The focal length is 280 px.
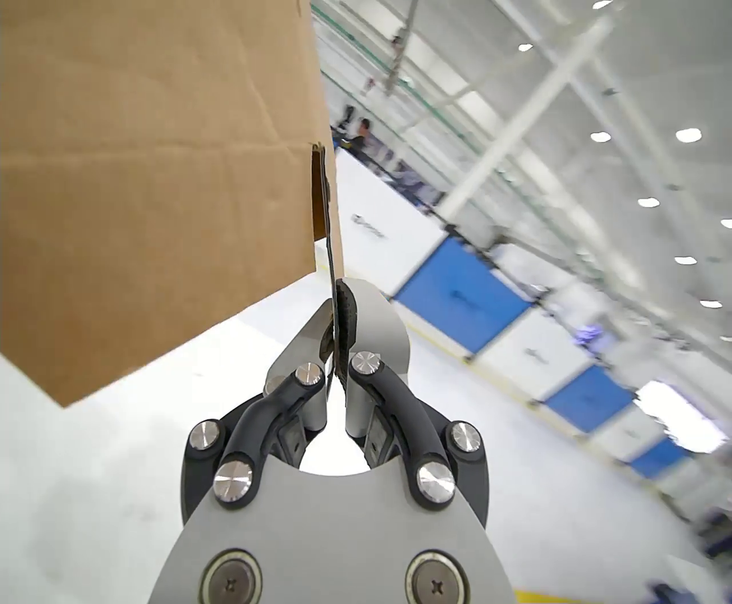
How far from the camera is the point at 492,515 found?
5.139 feet

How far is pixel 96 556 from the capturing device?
0.203 m

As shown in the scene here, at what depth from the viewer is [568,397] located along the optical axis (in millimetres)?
3787

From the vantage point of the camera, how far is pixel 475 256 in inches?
116.16

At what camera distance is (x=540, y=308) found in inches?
126.60

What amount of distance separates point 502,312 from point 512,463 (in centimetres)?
169.7

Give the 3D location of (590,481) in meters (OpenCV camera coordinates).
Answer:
(3.012, 2.135, 2.957)

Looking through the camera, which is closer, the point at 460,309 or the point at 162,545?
the point at 162,545

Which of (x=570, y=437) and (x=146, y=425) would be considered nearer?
(x=146, y=425)

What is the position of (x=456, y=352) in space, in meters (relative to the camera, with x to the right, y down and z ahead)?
(1.429, 0.655, 3.373)

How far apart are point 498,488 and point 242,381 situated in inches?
86.97

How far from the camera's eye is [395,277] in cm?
310.2

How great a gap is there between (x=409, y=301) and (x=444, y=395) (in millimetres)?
1214

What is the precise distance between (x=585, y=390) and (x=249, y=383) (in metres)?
5.120

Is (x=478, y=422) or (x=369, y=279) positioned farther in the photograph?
(x=369, y=279)

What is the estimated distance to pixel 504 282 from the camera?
3.082 metres

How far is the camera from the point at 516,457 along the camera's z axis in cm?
228.3
